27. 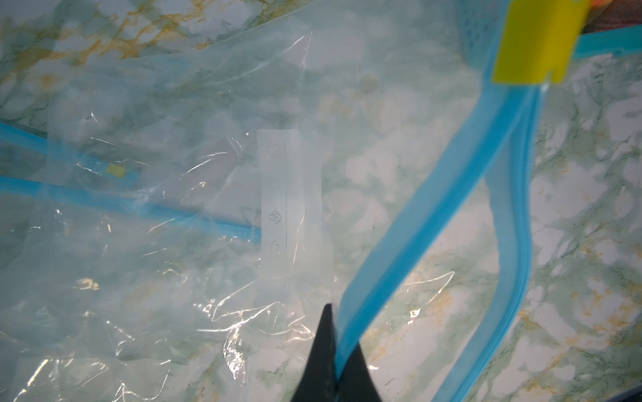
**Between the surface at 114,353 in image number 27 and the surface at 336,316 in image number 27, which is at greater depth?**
surface at 114,353 in image number 27

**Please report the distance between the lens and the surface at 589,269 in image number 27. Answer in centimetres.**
26.9

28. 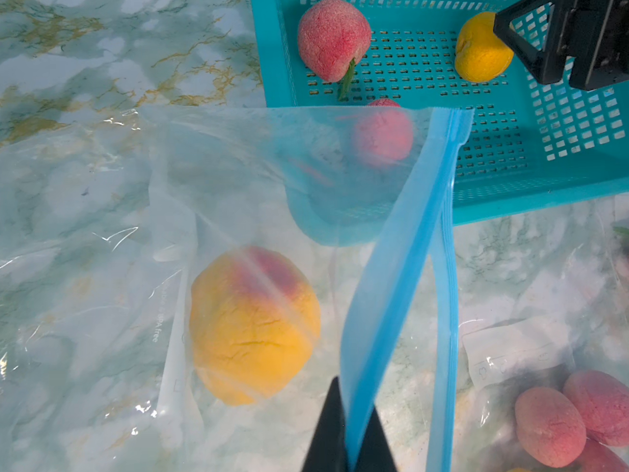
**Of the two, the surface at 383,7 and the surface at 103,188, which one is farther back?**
surface at 383,7

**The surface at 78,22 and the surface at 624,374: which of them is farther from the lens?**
surface at 624,374

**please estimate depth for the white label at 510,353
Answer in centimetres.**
34.6

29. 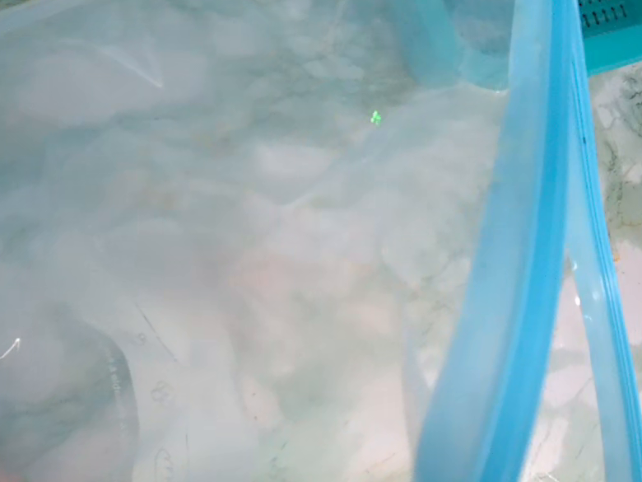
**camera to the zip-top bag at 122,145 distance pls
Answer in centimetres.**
29.8

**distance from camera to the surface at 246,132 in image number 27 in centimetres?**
22.2

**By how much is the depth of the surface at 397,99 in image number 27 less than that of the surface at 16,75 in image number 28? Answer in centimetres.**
4.5

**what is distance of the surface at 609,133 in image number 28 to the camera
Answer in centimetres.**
30.0

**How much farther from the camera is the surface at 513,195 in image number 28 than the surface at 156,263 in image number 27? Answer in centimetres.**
3.3

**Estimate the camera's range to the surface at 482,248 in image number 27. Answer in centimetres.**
25.3

